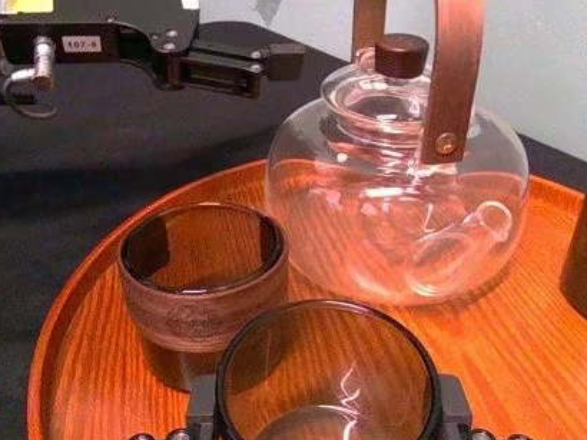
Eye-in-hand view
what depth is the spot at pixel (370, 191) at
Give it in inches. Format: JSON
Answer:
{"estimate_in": 10.4}
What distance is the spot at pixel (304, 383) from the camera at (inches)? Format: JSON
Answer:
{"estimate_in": 7.9}
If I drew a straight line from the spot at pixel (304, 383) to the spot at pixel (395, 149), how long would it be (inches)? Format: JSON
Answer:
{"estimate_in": 4.7}
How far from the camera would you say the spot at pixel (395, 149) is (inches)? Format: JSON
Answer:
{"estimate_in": 10.3}
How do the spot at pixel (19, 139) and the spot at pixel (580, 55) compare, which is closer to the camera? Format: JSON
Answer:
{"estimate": "spot at pixel (580, 55)"}
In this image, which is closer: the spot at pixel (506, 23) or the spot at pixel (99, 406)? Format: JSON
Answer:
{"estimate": "spot at pixel (99, 406)"}
